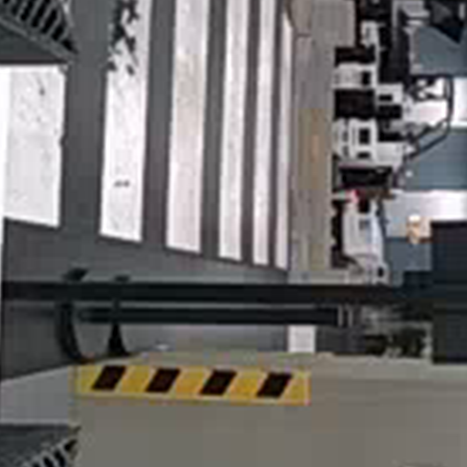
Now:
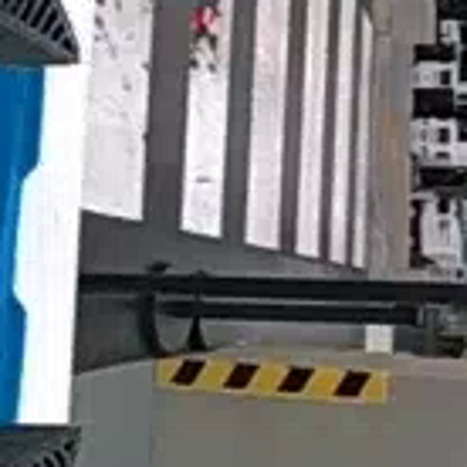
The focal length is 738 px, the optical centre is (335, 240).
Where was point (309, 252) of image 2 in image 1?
[231, 254]
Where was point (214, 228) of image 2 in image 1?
[134, 232]
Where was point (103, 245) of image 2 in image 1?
[22, 253]
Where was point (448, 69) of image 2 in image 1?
[368, 70]
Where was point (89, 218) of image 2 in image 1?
[9, 227]
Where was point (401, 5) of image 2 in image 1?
[320, 7]
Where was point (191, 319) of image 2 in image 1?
[110, 325]
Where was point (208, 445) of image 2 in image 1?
[130, 450]
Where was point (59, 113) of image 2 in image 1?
out of view
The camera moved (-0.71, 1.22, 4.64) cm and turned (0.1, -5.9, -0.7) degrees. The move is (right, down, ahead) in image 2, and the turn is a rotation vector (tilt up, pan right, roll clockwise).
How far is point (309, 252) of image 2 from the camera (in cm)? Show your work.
Same point in image 1: (231, 254)
Lens distortion: small
Corrected for the turn = (231, 254) rotated by (-0.1, 5.9, 0.7) degrees = (307, 254)
Parallax in x = 307 - 309 = -2 px, too small to triangulate
Estimated depth ≈ 465.3 cm
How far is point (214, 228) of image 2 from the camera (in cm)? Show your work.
Same point in image 1: (134, 232)
Lens distortion: small
Corrected for the turn = (134, 232) rotated by (-0.1, 5.9, 0.7) degrees = (214, 232)
Parallax in y = 232 - 228 = 4 px, too small to triangulate
Estimated depth ≈ 303.3 cm
